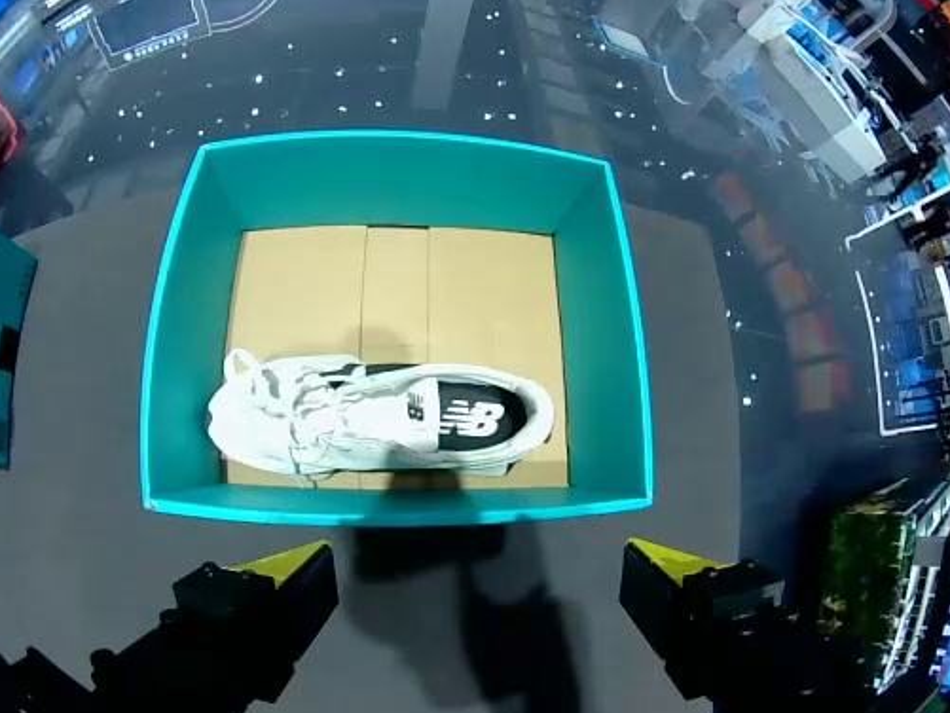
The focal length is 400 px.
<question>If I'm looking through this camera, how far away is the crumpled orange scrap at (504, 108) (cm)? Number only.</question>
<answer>not in frame</answer>
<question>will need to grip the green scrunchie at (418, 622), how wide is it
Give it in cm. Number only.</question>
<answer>green scrunchie not found</answer>
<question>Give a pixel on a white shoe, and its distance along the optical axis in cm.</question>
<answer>(385, 420), 28.0cm</answer>
